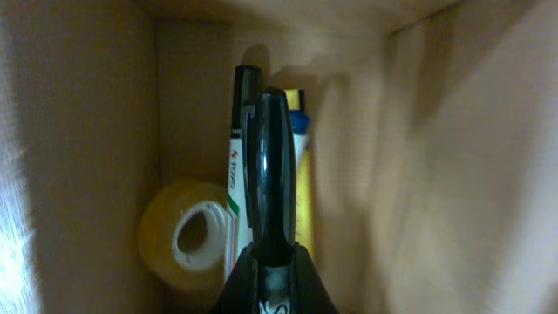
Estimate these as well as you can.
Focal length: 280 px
How wide does the yellowish tape roll near [180, 235] measure (mm)? 44 millimeters.
how far away is the yellowish tape roll near [180, 235] from the camera in this shot
I need it in mm. 148 millimeters.
